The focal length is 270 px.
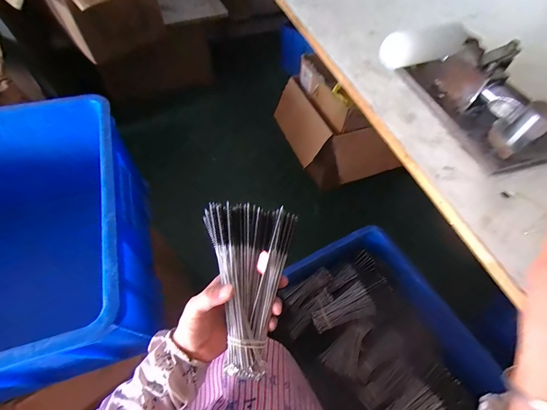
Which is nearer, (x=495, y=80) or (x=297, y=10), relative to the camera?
(x=495, y=80)

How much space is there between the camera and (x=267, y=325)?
0.32m

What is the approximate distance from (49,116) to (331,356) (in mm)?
732

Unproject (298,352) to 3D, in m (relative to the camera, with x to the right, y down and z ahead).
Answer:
(0.057, 0.343, 0.635)

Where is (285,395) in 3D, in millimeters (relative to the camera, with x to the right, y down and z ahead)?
(18, 288, 414)

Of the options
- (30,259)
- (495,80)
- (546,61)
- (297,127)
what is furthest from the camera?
(297,127)

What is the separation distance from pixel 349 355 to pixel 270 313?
39.6 cm

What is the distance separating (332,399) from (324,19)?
73.3 centimetres

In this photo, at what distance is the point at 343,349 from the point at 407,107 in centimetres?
53.0

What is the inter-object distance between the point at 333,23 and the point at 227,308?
1.556ft

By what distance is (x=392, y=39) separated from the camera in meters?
0.23

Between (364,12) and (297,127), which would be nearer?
(364,12)

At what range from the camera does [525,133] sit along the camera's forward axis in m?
0.28

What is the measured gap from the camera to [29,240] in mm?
677

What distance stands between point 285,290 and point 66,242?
59.1 cm

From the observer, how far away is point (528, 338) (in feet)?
0.56

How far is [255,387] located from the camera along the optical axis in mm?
407

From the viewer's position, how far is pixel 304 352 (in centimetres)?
63.4

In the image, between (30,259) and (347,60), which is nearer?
(347,60)

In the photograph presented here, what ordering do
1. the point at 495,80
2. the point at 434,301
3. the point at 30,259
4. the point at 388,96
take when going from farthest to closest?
the point at 30,259 > the point at 434,301 > the point at 388,96 > the point at 495,80

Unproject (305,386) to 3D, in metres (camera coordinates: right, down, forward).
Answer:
(0.053, 0.302, 0.455)

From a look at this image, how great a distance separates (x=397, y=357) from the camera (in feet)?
2.05

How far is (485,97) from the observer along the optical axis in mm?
304
